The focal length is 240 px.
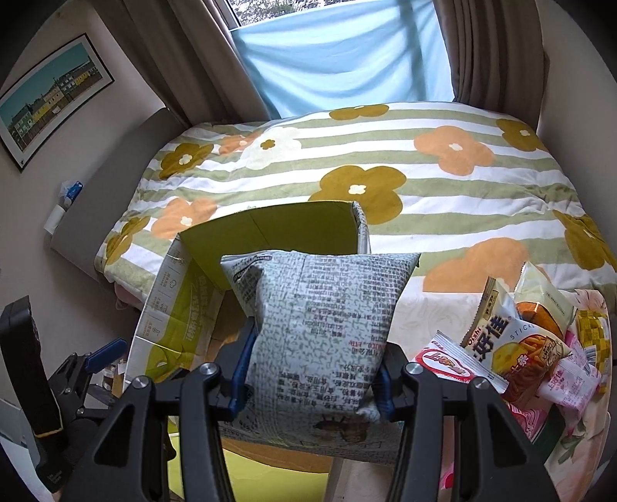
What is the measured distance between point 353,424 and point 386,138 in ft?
2.70

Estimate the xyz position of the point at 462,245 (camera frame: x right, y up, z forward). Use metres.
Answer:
(0.318, 0.038, 0.418)

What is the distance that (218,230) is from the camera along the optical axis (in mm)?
271

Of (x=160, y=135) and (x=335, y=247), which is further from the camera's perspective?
(x=160, y=135)

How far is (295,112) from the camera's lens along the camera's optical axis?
3.779ft

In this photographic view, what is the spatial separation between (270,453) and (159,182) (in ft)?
3.66

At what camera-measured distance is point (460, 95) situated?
705 mm

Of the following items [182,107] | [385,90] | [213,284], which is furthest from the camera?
[182,107]

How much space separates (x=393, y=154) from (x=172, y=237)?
74.3 cm

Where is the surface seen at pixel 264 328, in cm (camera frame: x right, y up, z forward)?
(-1.7, -2.5, 8.7)

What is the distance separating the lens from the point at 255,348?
0.09 m

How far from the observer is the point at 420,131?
663 millimetres

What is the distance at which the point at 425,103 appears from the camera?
72.3cm

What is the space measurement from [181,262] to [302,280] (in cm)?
26.1

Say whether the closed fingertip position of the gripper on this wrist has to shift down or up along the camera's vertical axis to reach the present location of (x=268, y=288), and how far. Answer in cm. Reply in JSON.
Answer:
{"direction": "up", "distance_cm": 2.7}

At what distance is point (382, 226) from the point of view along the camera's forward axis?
20.92 inches

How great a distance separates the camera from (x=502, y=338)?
149 mm

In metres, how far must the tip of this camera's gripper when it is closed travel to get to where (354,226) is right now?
0.12

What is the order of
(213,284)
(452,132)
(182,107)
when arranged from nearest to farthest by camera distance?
(213,284) → (452,132) → (182,107)

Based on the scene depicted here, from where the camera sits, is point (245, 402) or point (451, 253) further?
point (451, 253)

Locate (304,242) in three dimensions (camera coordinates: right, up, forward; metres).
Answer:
(-0.005, 0.023, 0.262)

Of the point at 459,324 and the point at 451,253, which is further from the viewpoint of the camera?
the point at 451,253

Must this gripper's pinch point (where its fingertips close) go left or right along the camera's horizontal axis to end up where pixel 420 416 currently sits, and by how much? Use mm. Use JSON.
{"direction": "right", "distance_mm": 31}

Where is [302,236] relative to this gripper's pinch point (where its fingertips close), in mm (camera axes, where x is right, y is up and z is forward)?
(-9, 66, 127)

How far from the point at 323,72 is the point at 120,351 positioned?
52.77 inches

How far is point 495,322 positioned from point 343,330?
0.17 m

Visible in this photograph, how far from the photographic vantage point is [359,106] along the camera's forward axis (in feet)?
2.78
